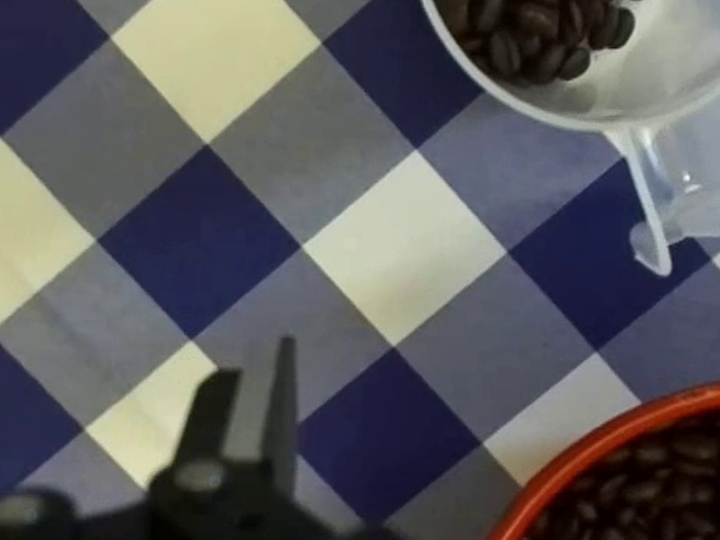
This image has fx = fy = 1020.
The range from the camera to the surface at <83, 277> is 0.295 m.
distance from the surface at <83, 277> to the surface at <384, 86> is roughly 0.102 m
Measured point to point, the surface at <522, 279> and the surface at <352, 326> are 0.051 m apart.
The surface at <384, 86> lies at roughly 0.287 m from the camera.
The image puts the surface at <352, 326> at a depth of 0.297 m.
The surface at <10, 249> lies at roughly 0.293 m from the camera.
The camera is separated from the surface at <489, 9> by 0.260 m.
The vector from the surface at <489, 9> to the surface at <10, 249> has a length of 0.151 m.
